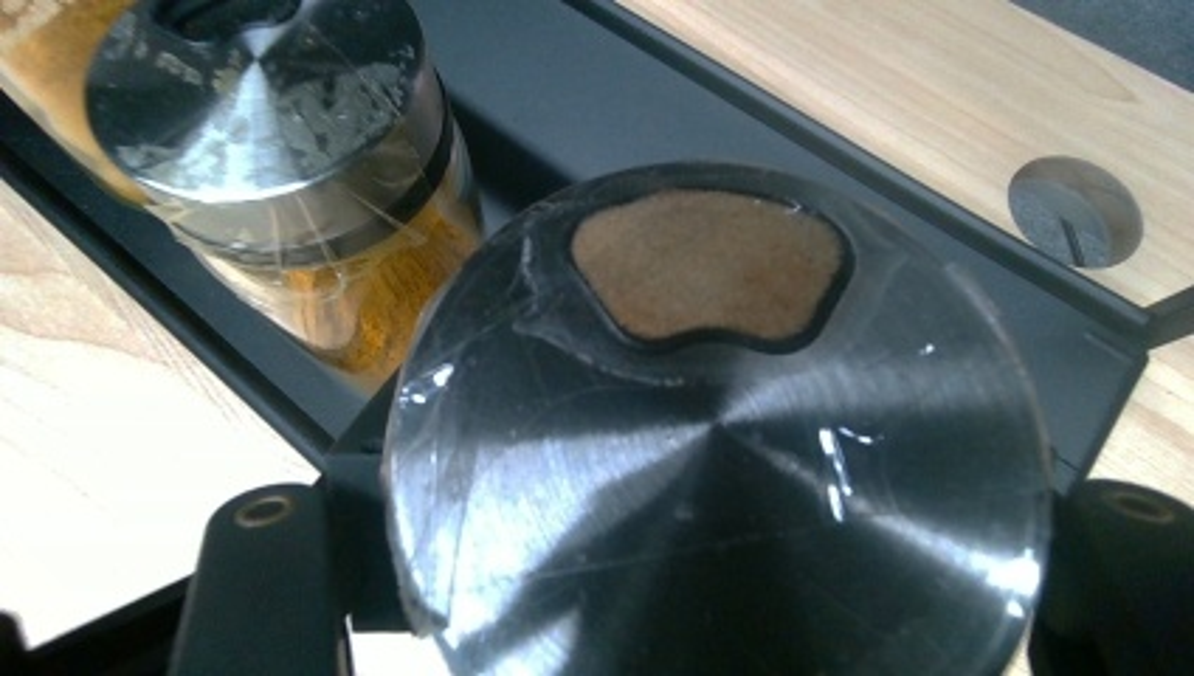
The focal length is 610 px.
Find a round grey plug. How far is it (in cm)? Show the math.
Position in the image: (1074, 212)
Edge pixels: (1011, 180), (1139, 244)
Span in pixels = √((1139 - 1011)² + (244 - 180)²) = 143 px
Actual span ≈ 5.3 cm
Distance = focal length × actual span / span in pixels = 610 × 5.3 / 143 = 22.6 cm
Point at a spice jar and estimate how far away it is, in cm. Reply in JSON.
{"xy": [719, 423], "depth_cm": 6.7}
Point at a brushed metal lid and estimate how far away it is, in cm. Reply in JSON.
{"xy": [733, 477], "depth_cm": 6.5}
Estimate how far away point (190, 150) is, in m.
0.100
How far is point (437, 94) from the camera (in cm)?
11.1
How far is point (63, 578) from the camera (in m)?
0.187
